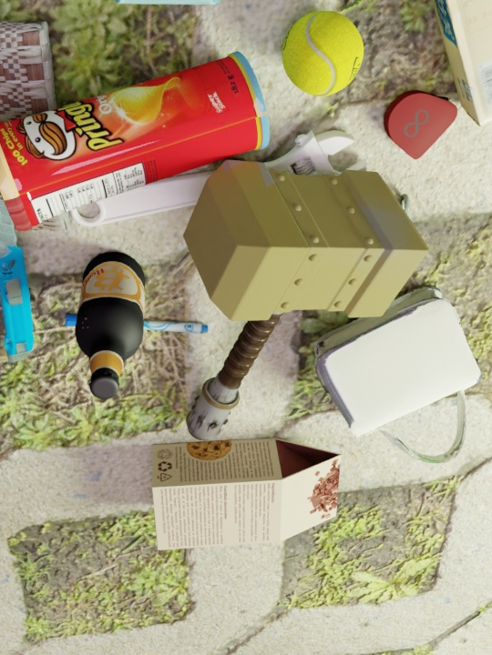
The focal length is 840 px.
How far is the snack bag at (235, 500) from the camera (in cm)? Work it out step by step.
Edge pixels: (153, 497), (339, 484)
True span ≈ 20.9 cm
Apparent span = √((339 - 153)² + (497 - 484)²) = 186 px
Distance from the camera = focal length × true span / apparent span = 840 × 20.9 / 186 = 94.4 cm
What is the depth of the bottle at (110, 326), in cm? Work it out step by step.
Edge pixels: (112, 251), (106, 400)
True span ≈ 13.1 cm
Apparent span = √((112 - 106)² + (400 - 251)²) = 149 px
Distance from the camera = focal length × true span / apparent span = 840 × 13.1 / 149 = 73.9 cm
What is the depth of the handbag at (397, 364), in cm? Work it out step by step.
Edge pixels: (369, 318), (442, 462)
True span ≈ 16.7 cm
Apparent span = √((442 - 369)² + (462 - 318)²) = 161 px
Distance from the camera = focal length × true span / apparent span = 840 × 16.7 / 161 = 87.1 cm
